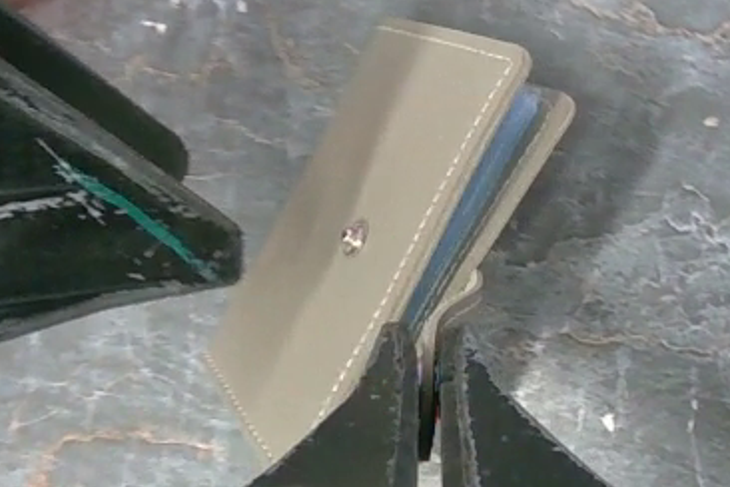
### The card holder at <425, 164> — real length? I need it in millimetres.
around 103 mm

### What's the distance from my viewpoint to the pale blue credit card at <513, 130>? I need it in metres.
The camera is 0.180 m from the pale blue credit card at <513, 130>.

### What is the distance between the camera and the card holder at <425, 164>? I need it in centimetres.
Looks like 18.1 cm.

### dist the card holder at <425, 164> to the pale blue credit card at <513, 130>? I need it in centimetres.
Straight line: 2.0 cm.

